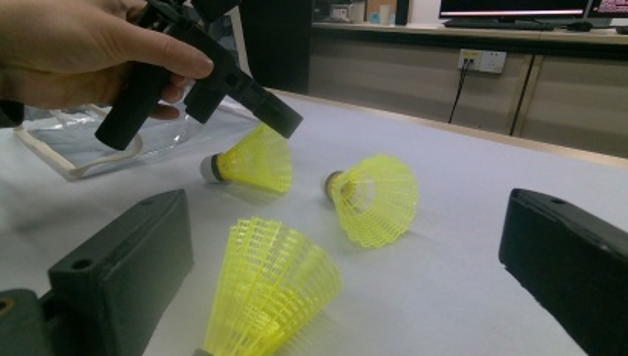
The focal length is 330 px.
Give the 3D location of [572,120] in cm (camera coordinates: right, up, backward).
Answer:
(96.2, 21.2, -121.4)

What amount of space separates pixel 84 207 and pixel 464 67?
1.426 meters

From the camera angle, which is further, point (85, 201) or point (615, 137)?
point (615, 137)

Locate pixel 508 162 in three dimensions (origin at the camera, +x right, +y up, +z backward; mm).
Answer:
(211, 17, -356)

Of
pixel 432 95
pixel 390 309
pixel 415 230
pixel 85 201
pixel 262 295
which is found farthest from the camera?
pixel 432 95

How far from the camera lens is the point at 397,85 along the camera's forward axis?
5.146ft

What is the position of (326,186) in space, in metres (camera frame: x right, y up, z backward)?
(0.010, -0.007, -0.276)

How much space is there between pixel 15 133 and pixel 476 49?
143.5 centimetres

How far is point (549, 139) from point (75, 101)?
4.967 ft

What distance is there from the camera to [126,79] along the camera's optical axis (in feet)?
0.820

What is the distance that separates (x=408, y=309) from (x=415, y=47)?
1.482 metres

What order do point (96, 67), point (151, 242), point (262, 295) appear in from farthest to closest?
point (96, 67), point (262, 295), point (151, 242)

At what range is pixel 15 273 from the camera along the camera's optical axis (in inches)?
8.21

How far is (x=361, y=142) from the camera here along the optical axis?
0.407 meters

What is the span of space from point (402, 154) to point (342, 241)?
17.5 centimetres

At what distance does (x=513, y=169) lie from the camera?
1.119ft

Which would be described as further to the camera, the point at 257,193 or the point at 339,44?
the point at 339,44

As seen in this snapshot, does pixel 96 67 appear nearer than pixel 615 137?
Yes

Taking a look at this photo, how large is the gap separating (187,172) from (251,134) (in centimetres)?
8.5

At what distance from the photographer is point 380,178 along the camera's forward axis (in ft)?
0.824

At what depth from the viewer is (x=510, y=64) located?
1265 mm

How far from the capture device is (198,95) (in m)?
0.255

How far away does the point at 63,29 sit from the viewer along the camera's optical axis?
189mm
